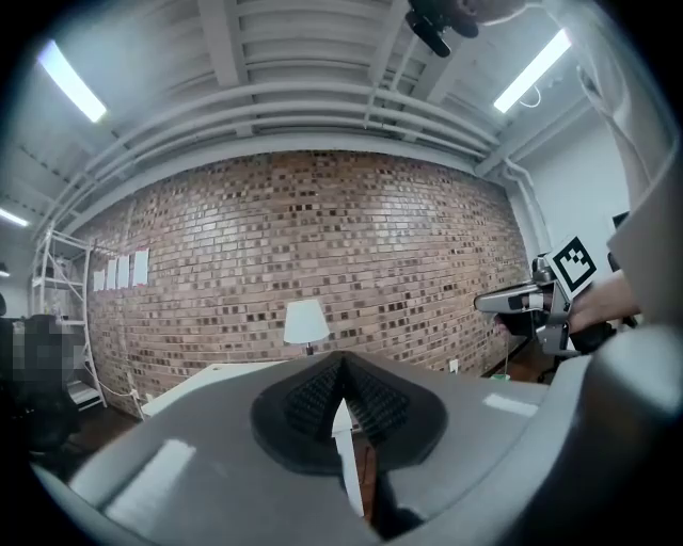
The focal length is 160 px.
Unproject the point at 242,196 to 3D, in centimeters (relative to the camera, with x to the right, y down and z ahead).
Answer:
(-73.4, -56.4, 103.6)

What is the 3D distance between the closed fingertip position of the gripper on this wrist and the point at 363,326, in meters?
0.98

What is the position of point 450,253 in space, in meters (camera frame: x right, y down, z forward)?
(0.975, -0.166, 1.268)

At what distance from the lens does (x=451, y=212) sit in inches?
53.56

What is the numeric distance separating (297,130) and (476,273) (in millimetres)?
2228

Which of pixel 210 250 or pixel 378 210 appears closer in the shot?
pixel 210 250

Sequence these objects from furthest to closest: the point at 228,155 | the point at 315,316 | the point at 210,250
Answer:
the point at 228,155
the point at 210,250
the point at 315,316

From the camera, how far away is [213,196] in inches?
39.23

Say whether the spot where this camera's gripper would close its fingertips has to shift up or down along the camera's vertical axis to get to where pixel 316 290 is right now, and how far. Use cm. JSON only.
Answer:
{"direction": "down", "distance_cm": 6.6}

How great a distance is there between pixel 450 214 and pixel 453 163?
33.89 inches

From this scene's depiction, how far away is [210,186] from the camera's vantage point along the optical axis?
3.293 ft

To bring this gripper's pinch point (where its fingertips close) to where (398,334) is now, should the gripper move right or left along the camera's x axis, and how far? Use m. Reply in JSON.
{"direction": "right", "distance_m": 0.400}

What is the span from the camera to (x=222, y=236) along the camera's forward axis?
0.97m

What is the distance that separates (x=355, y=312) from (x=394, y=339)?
345 millimetres

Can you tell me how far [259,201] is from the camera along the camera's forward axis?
3.456 feet

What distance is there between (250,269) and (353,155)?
1.29m

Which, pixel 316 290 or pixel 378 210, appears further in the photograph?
pixel 378 210

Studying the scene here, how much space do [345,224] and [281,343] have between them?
91.4 cm

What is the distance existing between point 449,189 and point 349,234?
1.30 metres

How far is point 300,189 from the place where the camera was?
1.12m

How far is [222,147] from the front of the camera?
42.36 inches

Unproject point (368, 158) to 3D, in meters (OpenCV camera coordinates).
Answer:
(0.255, -1.046, 1.293)

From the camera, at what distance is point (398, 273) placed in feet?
3.74

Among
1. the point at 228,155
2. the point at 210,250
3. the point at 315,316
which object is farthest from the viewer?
the point at 228,155

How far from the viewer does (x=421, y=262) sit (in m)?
1.19

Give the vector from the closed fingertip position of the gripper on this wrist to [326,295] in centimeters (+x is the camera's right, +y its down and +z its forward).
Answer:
(-10.4, 10.1, 91.5)

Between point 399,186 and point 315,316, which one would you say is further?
point 399,186
